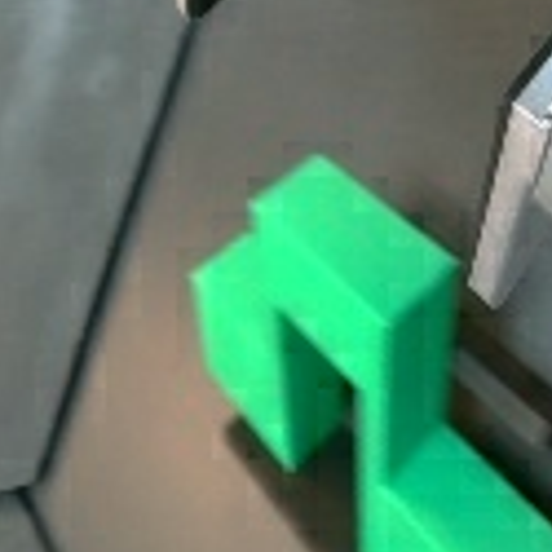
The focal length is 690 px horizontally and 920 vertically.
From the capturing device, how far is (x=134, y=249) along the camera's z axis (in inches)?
16.25

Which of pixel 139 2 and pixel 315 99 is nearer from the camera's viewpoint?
pixel 315 99

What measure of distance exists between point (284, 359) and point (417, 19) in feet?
0.430

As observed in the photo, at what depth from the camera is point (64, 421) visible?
1.457 ft

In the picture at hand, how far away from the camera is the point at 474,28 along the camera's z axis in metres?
0.281

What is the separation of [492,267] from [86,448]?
345mm

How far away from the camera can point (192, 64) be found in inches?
15.49

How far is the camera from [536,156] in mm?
110

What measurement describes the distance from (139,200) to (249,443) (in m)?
0.163

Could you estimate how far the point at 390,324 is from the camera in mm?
189

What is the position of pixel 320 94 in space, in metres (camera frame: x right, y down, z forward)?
(0.022, -0.066, 0.332)

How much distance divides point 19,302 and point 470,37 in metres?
0.288

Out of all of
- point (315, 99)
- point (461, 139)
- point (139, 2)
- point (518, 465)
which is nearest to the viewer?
point (518, 465)

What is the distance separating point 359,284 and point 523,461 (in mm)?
95

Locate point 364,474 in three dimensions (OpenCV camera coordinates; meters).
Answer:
(0.030, 0.050, 0.231)

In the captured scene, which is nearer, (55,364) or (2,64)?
(2,64)

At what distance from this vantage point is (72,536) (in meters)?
0.427

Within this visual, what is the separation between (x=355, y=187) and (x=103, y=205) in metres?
0.224

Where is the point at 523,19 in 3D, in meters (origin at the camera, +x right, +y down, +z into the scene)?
(0.098, -0.076, 0.267)

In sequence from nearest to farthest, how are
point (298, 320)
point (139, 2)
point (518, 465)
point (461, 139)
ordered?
point (298, 320), point (518, 465), point (461, 139), point (139, 2)

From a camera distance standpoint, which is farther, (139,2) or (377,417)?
(139,2)

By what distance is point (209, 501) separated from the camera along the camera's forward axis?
35.6 centimetres

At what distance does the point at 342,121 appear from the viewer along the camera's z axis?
32.1 centimetres
